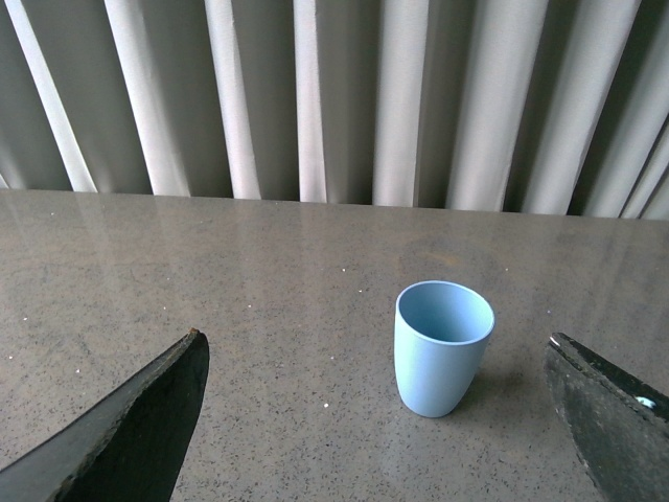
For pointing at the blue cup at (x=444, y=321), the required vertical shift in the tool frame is down.
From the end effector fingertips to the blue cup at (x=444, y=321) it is 11.6 inches.
